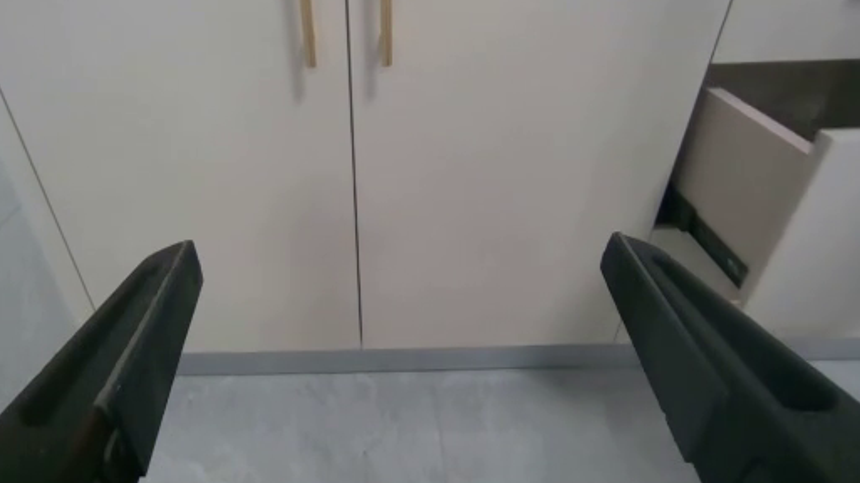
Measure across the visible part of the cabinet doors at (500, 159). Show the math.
Physical size ~ 40.7 cm
Endpoints: (356, 159), (673, 159)
Apparent size = 673 - 356 = 317 px
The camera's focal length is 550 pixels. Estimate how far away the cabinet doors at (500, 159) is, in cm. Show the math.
Depth = focal length * physical size / apparent size = 550 * 40.7 / 317 = 70.6 cm
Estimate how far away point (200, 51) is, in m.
0.62
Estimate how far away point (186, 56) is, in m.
0.62
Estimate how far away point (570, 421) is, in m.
0.93
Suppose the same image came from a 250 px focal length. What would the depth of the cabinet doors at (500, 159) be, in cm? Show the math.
Depth = focal length * physical size / apparent size = 250 * 40.7 / 317 = 32.1 cm
